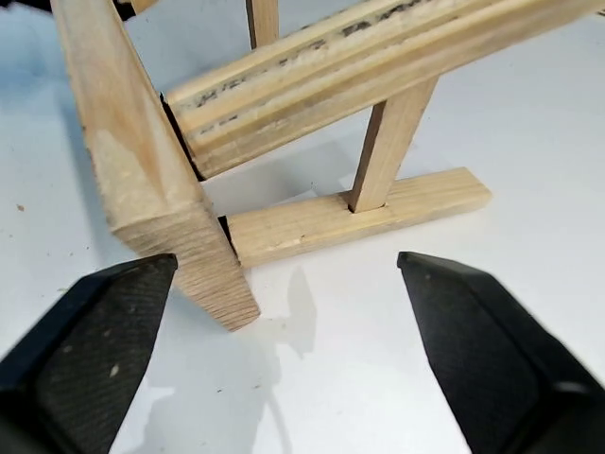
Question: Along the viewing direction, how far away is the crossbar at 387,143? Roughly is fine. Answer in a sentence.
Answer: That's 16 cm.

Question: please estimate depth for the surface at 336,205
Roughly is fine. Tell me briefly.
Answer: Roughly 22 cm from the viewpoint.

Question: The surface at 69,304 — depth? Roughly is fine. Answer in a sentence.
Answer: I'd say 6 cm.

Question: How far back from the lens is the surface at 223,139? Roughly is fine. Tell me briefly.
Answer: Around 11 cm.

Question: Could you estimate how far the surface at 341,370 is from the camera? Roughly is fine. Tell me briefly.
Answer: About 19 cm from the camera.

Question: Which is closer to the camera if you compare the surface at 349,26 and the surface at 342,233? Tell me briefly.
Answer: The surface at 349,26, it seems.

